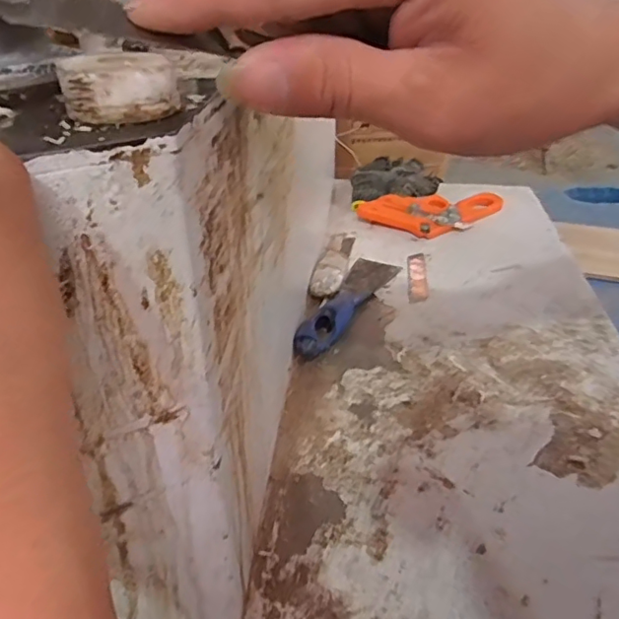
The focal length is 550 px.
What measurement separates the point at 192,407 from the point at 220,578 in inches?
4.10

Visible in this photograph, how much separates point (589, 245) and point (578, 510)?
122.4 centimetres

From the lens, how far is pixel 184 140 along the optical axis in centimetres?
14.9

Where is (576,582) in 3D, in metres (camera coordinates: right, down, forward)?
(0.144, 0.147, 0.299)

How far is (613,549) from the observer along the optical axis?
314 mm

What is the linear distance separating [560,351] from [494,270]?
0.134m

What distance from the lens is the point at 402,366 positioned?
1.470 ft

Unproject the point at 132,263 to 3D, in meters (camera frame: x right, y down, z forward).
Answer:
(-0.049, -0.013, 0.152)

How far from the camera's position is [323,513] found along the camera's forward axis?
336 mm

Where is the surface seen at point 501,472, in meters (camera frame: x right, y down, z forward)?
(0.125, 0.106, 0.359)

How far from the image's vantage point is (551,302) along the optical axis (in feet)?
1.727

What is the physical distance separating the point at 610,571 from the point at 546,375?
165mm

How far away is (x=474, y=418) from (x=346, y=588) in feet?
0.523

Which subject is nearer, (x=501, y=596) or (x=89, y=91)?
(x=89, y=91)

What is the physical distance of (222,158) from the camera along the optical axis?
0.617ft

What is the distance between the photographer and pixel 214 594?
0.820 feet

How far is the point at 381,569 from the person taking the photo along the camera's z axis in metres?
0.306

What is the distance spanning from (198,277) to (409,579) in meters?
0.222

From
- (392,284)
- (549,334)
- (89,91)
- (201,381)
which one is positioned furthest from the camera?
(392,284)

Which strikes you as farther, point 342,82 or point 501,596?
point 501,596

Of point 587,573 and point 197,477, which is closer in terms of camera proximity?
point 197,477

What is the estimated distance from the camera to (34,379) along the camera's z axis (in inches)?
3.65

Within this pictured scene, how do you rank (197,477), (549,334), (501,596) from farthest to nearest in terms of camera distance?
(549,334), (501,596), (197,477)
